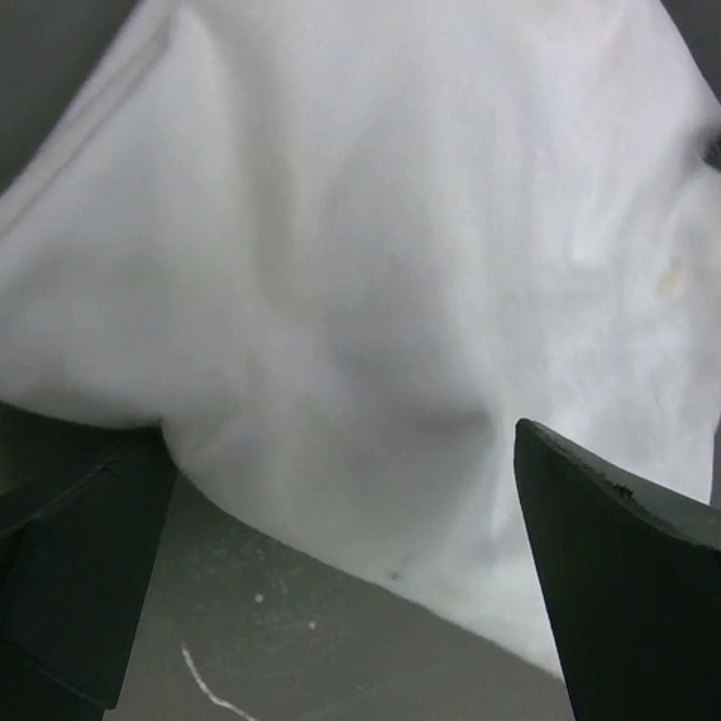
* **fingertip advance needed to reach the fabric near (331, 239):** 1.4 in
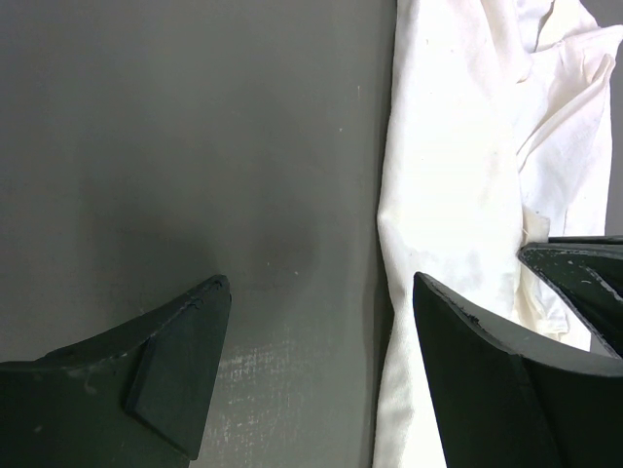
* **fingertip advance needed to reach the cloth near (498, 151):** 3.6 in
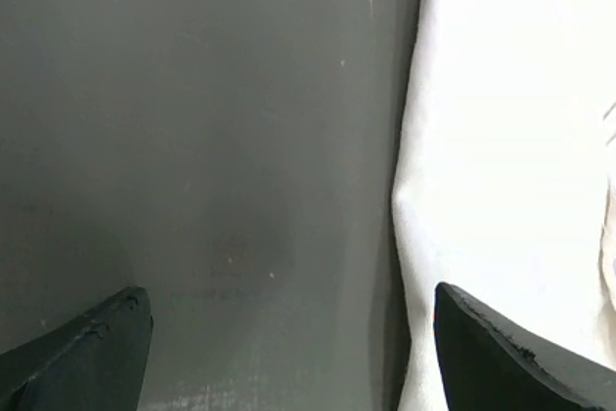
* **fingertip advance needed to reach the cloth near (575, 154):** 3.4 in
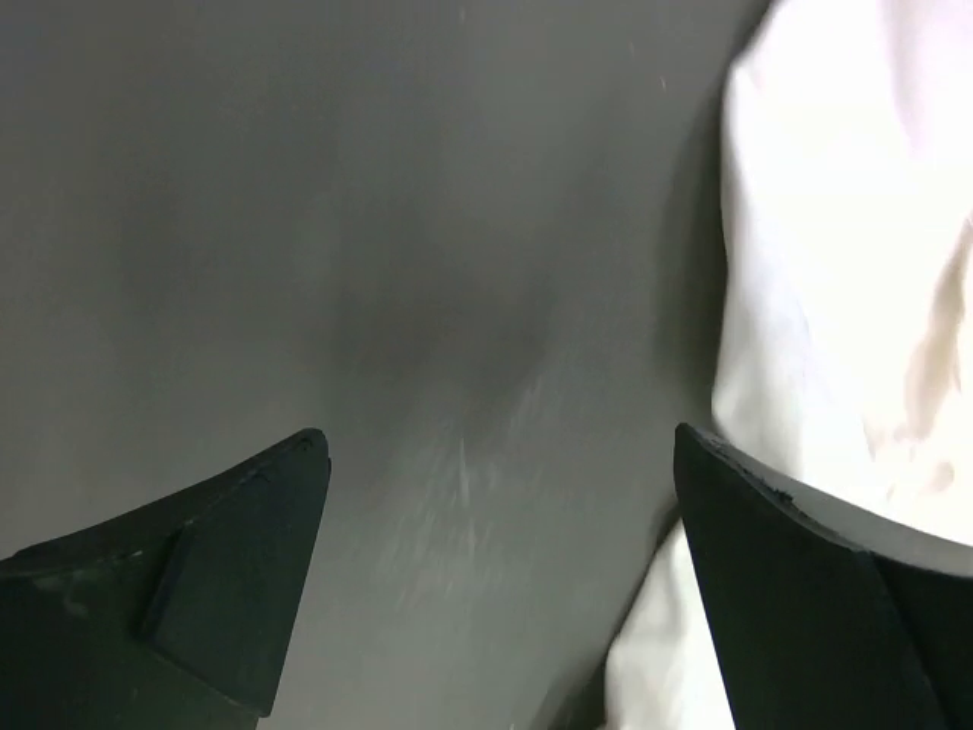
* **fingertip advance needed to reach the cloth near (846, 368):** 2.1 in
